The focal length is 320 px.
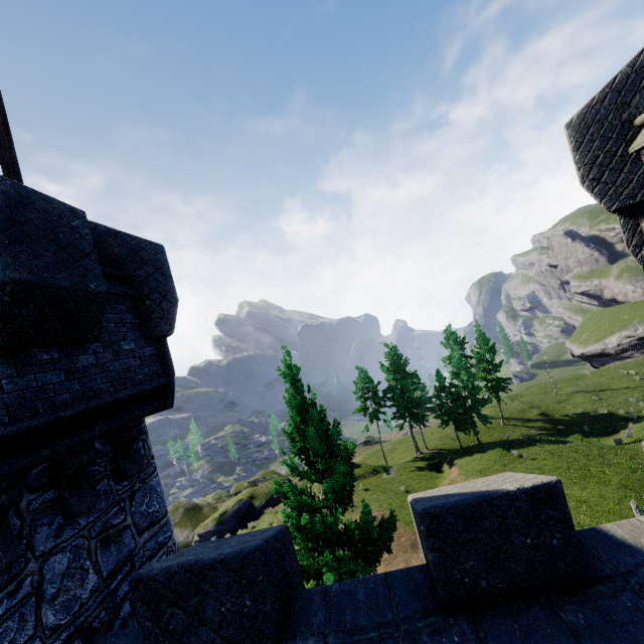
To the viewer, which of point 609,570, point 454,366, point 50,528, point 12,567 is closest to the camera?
point 609,570

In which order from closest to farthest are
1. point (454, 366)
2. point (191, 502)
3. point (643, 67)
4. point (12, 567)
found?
1. point (12, 567)
2. point (643, 67)
3. point (454, 366)
4. point (191, 502)

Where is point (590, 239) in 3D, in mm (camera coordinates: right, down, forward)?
(64647, -19770, 77625)

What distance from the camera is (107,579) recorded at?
4426mm

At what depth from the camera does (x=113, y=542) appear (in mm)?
4668

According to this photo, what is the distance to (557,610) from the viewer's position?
9.18ft

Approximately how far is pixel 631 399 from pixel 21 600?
52585 mm

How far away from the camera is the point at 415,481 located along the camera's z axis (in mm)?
32125

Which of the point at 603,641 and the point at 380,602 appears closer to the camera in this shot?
the point at 603,641

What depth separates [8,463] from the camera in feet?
10.7

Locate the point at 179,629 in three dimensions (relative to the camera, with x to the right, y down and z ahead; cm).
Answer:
(-142, 306, 320)

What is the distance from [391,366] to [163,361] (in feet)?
110

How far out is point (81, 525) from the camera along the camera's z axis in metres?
4.27

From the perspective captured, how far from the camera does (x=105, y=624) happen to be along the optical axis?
166 inches

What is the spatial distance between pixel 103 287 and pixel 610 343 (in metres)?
75.7

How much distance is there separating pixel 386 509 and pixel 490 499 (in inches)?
1189

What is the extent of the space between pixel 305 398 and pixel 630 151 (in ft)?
29.2

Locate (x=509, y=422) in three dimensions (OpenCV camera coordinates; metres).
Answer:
(23.88, 12.74, 40.97)

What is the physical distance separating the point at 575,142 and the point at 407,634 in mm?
7727

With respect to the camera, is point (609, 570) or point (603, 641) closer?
point (603, 641)

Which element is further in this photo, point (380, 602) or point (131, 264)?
point (131, 264)

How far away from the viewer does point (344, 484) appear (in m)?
8.86

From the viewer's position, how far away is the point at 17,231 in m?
3.38
